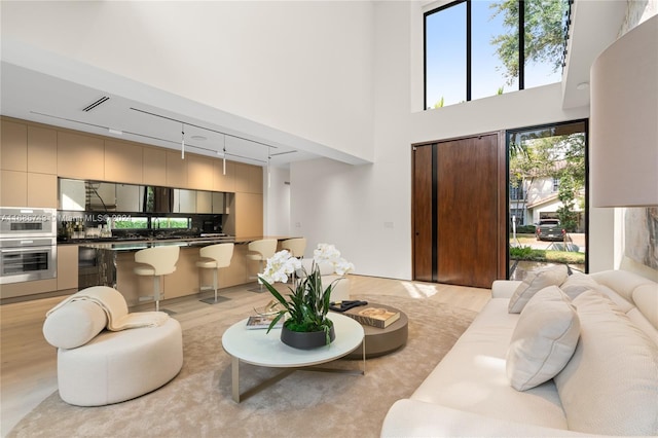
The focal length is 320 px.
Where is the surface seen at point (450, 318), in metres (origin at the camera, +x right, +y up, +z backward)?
(1.43, -1.16, -3.70)

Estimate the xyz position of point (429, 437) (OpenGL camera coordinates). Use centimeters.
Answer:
(29, -63, -91)

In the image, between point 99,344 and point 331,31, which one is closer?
point 99,344

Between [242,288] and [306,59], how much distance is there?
149 inches

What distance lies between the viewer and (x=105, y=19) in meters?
2.52

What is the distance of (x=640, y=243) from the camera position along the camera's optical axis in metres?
2.33

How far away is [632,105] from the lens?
0.60 m

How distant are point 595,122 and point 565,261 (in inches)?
199

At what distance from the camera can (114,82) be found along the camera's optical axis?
2.73 m

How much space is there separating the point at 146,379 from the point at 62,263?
13.4ft

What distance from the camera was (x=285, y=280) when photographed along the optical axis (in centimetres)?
192

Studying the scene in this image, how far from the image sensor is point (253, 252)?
5.45 meters

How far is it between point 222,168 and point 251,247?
300 cm

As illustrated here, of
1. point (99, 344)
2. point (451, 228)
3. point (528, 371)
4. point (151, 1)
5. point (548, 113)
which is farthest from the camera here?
point (451, 228)

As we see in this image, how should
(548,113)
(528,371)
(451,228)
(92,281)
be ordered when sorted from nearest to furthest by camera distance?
(528,371) → (92,281) → (548,113) → (451,228)

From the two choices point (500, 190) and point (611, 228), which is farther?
point (500, 190)

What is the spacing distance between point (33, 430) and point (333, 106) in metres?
4.90

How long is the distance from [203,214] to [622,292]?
740 centimetres

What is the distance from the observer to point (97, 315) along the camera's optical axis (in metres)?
2.08

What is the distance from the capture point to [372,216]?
6504 millimetres

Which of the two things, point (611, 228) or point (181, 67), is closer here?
point (181, 67)

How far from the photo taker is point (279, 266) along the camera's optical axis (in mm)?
2020

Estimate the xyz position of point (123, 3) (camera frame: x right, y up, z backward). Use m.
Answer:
(-1.71, 1.79, -2.63)
